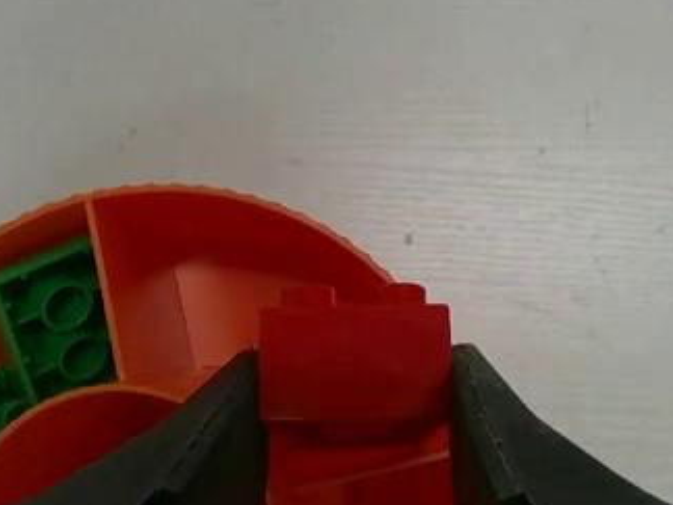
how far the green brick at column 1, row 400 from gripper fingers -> 0.10 m
